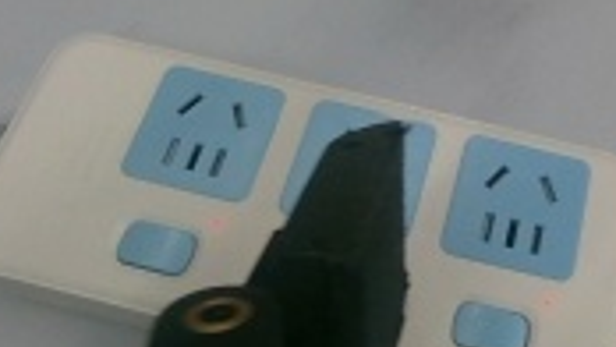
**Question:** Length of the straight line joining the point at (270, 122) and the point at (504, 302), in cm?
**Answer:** 7.7

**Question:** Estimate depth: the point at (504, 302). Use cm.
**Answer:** 18.3

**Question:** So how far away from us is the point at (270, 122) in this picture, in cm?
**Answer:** 20.9

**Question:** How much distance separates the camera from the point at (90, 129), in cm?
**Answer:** 21.5

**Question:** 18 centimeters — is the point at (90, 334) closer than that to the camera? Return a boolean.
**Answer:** false

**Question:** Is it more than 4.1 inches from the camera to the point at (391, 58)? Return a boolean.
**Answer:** true

